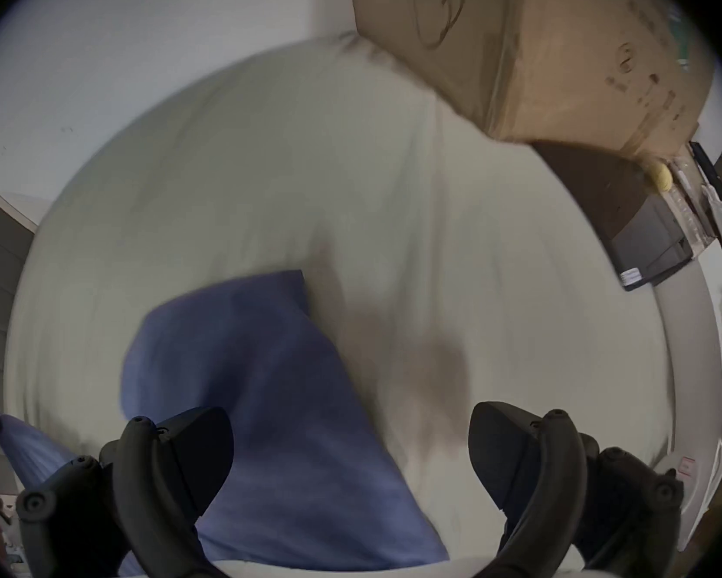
[INFO] the point at x=405, y=120 camera depth: 19.5 cm
[INFO] proximity winner the point at x=167, y=266 vs the point at x=448, y=110: the point at x=167, y=266
[INFO] the point at x=182, y=148 / the point at x=378, y=112 distance: 24.1 cm
[INFO] d_depth(the point at x=368, y=196, the point at x=421, y=412): 5.2 cm
